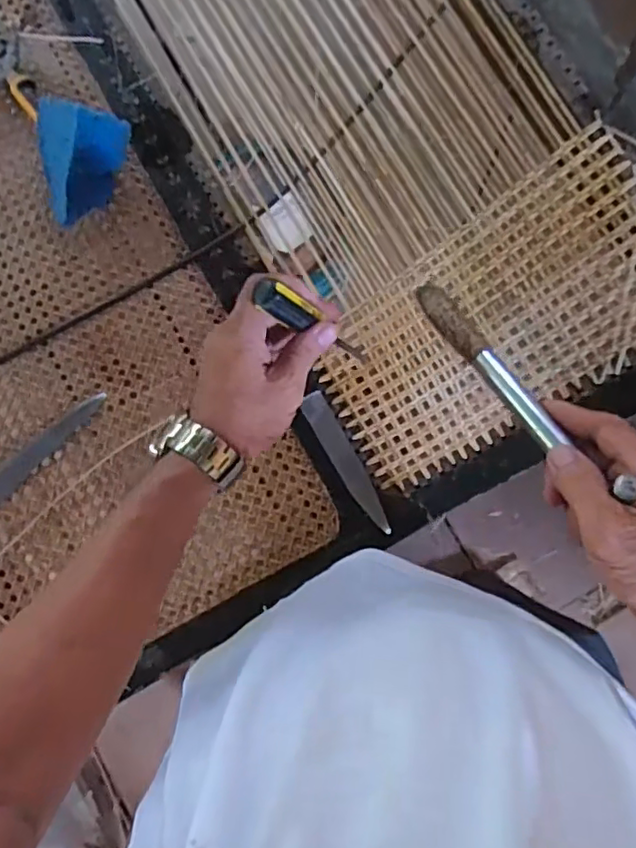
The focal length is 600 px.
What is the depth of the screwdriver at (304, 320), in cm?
47.5
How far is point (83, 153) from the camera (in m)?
0.53
